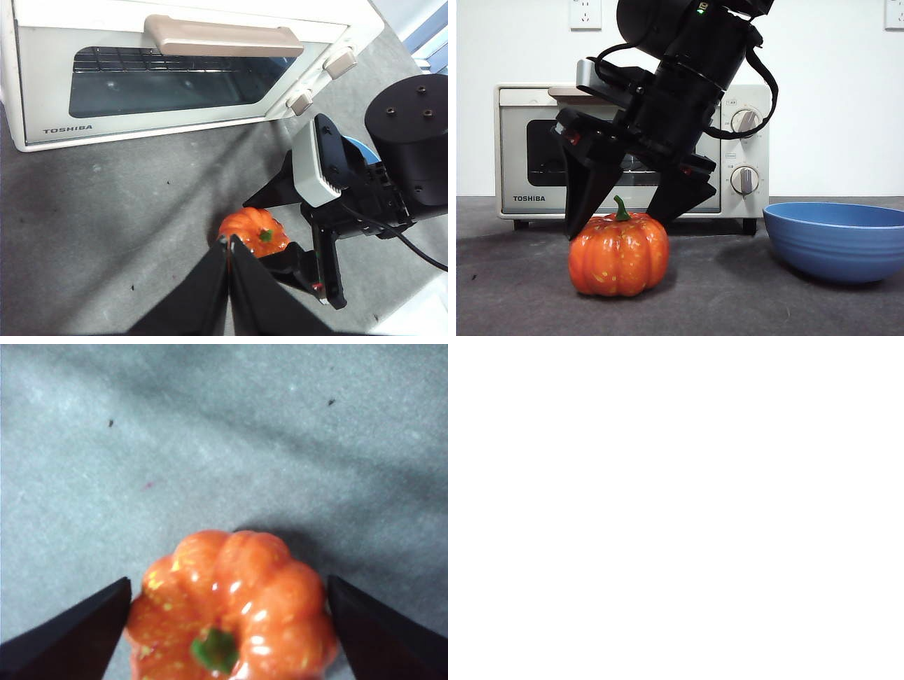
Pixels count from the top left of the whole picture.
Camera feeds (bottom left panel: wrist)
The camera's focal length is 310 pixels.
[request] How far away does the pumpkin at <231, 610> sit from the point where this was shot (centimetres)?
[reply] approximately 9.6 cm
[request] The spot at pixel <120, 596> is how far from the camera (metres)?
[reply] approximately 0.110 m
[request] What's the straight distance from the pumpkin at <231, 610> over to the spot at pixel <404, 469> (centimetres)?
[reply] approximately 9.6 cm
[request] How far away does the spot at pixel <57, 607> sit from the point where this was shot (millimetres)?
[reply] approximately 164 mm
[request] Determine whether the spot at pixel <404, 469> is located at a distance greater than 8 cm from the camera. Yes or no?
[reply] yes
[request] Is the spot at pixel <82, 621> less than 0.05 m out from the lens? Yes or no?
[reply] no
